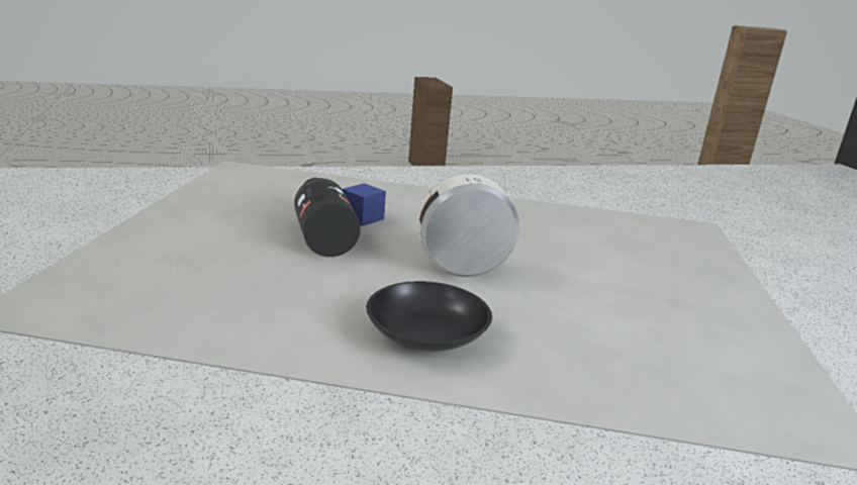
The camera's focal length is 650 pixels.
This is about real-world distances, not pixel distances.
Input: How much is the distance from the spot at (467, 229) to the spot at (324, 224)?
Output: Approx. 12 centimeters.
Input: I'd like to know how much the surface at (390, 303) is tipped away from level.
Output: Approx. 45 deg.
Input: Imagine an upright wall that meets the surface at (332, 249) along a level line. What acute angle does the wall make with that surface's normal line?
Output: Approx. 90 deg.
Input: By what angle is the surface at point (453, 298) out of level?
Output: Approx. 50 deg.
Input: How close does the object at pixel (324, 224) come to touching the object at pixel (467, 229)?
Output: Approx. 5 centimeters.
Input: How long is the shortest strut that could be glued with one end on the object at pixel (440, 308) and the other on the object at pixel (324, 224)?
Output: Approx. 10 centimeters.
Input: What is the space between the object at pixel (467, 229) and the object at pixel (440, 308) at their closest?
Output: Approx. 5 centimeters.
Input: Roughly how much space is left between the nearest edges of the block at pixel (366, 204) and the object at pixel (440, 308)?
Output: Approx. 16 centimeters.
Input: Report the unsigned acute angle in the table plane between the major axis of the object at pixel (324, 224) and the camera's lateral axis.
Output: Approx. 73 deg.
